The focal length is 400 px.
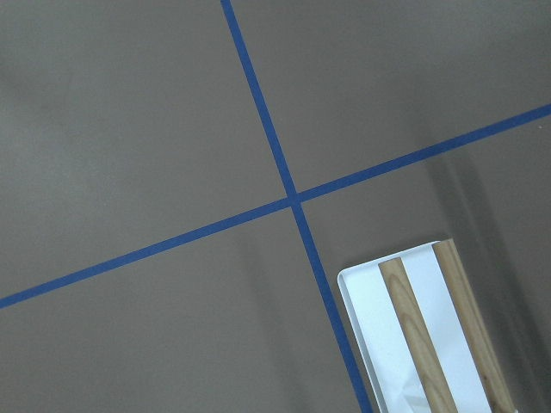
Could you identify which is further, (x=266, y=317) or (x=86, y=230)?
(x=86, y=230)

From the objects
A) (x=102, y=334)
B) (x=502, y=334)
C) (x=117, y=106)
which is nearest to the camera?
(x=502, y=334)

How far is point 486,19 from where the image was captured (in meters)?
0.401

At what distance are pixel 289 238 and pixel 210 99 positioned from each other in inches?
6.82

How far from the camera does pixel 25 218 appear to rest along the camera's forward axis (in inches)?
17.51

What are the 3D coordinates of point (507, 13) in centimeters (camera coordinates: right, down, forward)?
(23.2, -19.6, 39.9)

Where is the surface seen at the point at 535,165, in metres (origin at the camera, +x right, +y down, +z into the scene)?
(0.244, -0.041, 0.377)

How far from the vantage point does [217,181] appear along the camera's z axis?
41.9 cm

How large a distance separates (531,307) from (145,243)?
14.84 inches

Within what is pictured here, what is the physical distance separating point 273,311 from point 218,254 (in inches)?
3.13

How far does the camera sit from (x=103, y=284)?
16.61 inches

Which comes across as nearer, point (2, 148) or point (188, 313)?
point (188, 313)

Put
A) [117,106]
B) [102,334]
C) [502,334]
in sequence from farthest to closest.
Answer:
[117,106], [102,334], [502,334]

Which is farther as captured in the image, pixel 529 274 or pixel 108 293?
pixel 108 293

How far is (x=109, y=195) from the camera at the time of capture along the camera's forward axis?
434 mm

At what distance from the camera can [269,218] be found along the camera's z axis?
15.98 inches

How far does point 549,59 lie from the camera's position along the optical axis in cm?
38.7

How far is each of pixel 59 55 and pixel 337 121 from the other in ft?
1.092

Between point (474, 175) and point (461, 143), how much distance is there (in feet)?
0.110

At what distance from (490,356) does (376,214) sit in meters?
0.163

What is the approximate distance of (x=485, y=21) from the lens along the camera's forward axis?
401 millimetres

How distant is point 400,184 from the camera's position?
1.286ft

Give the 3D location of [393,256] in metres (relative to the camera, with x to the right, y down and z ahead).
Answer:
(0.111, 0.046, 0.381)
